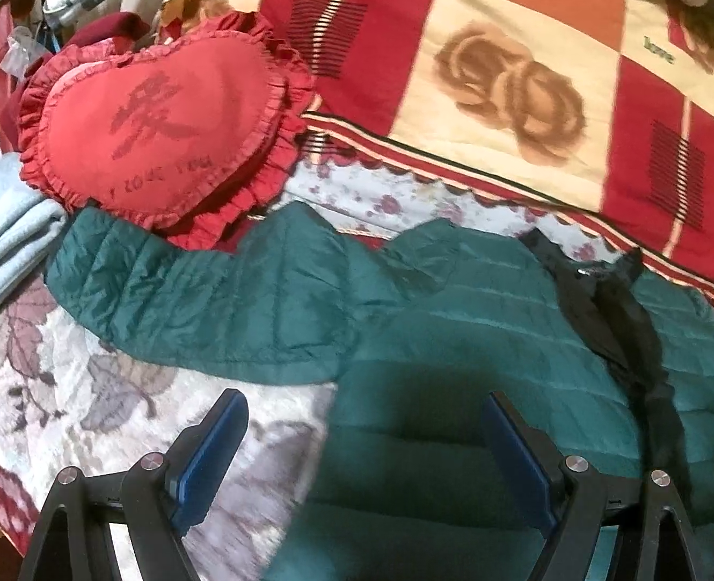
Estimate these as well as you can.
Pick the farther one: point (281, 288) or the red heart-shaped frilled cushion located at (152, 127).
The red heart-shaped frilled cushion located at (152, 127)
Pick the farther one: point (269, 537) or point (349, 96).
Point (349, 96)
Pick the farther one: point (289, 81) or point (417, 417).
Point (289, 81)
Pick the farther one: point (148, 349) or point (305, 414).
Point (148, 349)
